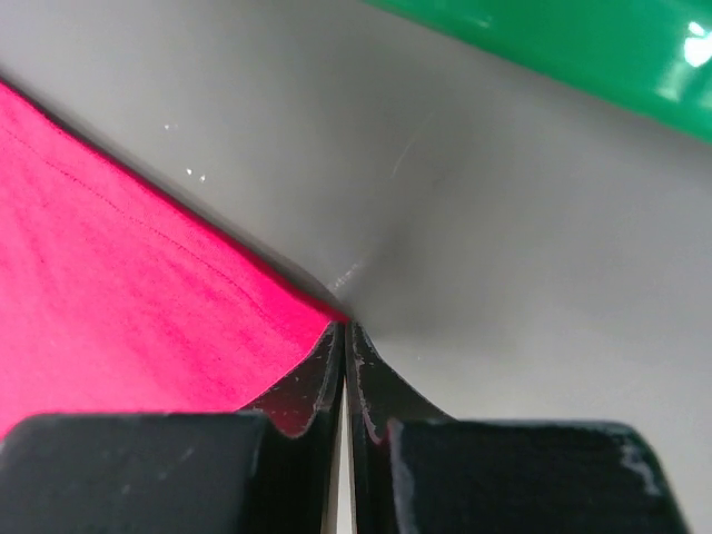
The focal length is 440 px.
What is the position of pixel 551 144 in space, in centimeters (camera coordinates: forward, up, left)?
(10.7, 3.1, -4.8)

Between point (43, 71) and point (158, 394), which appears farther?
point (158, 394)

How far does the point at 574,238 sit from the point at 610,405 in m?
0.057

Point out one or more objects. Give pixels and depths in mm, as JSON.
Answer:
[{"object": "crimson-red cloth t-shirt", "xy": [112, 256], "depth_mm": 170}, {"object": "bin wall", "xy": [579, 46], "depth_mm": 93}]

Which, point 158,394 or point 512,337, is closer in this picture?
point 512,337

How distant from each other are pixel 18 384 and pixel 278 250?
195 millimetres

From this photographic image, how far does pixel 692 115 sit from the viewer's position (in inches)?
3.59

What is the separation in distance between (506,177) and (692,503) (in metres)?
0.124

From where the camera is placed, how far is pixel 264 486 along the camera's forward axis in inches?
1.28

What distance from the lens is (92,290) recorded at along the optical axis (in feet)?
0.599

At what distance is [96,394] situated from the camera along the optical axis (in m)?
0.218

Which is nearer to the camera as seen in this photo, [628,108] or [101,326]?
[628,108]

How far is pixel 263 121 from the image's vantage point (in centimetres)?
12.8

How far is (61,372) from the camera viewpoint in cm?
21.8

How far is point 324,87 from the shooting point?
11.8cm

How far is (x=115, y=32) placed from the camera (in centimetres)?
13.0

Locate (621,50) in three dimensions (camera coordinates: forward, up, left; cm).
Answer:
(9.0, 4.6, -5.6)

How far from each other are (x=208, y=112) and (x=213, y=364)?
3.94 inches
